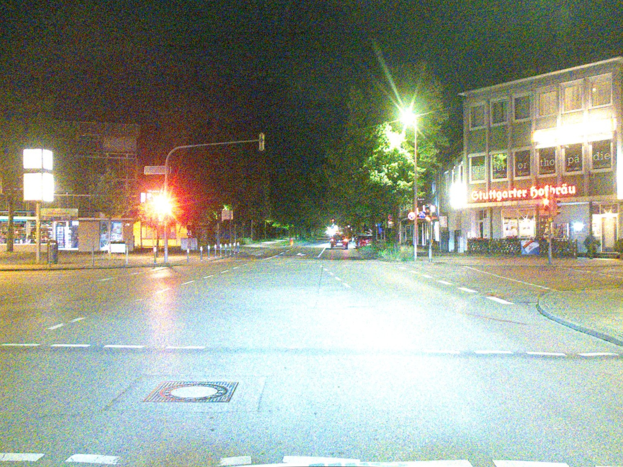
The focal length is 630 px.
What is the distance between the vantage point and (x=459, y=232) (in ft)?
168

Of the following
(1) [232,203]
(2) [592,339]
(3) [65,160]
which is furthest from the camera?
(1) [232,203]

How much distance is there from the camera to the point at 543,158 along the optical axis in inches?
1690

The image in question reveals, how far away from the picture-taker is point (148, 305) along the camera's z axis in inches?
520

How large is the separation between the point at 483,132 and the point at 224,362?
35220 millimetres

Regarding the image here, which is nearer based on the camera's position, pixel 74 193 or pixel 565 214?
pixel 565 214

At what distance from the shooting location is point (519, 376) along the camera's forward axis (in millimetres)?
6892

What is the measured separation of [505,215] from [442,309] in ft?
105

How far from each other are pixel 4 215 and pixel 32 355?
48.1 meters

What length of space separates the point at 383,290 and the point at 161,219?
2601 centimetres

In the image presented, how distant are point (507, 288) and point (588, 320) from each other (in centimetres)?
735

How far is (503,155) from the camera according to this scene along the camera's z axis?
41155 millimetres

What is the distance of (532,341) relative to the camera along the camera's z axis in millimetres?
9215

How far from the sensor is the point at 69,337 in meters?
9.18

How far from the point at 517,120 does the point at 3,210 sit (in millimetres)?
38805

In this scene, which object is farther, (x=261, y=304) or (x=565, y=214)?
(x=565, y=214)

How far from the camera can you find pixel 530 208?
1558 inches

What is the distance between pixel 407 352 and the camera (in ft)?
26.8

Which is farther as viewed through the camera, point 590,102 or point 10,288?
point 590,102

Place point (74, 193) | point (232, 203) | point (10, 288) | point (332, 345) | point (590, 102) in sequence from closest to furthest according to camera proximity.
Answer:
point (332, 345), point (10, 288), point (590, 102), point (74, 193), point (232, 203)

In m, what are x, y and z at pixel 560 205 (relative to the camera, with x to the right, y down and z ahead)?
(15.21, -1.62, 37.98)

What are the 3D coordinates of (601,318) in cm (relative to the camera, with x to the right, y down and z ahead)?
(510, 142, 1095)

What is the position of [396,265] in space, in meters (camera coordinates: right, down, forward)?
(4.28, 1.55, 31.55)
